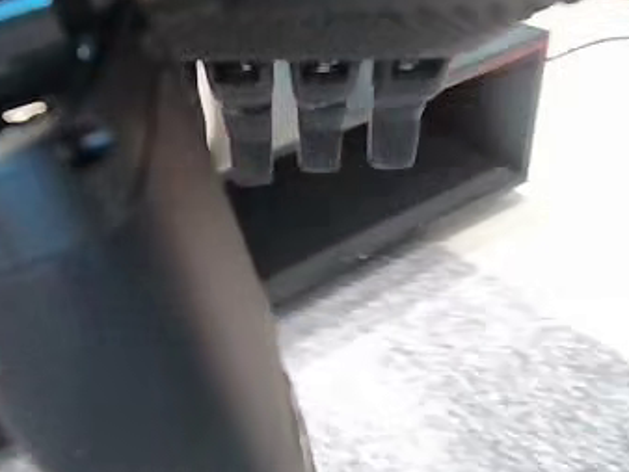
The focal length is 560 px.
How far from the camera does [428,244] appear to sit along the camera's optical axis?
67.8cm

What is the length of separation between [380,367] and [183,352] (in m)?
0.49

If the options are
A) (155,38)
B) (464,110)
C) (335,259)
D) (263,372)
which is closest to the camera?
(155,38)

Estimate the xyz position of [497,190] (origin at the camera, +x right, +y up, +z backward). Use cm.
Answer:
(21.5, 5.6, -69.3)

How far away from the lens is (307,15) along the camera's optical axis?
0.06m

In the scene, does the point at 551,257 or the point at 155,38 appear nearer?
the point at 155,38

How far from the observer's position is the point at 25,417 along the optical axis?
2.69 inches

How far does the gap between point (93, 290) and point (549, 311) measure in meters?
0.58

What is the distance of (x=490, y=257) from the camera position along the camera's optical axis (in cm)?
64.9

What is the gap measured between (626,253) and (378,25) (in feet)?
2.12

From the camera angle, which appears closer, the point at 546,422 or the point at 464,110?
the point at 546,422

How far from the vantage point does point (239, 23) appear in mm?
63

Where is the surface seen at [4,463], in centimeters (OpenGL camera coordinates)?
(-29.0, -21.2, -51.1)

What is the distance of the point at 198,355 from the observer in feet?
0.24

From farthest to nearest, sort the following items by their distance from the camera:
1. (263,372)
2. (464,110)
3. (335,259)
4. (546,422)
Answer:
(464,110)
(335,259)
(546,422)
(263,372)

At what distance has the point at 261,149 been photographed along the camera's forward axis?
0.14m

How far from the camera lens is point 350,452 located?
1.584ft

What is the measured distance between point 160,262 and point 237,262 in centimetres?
1.9

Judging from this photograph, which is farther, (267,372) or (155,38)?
(267,372)

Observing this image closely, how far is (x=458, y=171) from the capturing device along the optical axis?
2.270ft

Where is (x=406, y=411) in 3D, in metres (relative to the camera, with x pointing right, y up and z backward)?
(0.077, -0.152, -0.507)
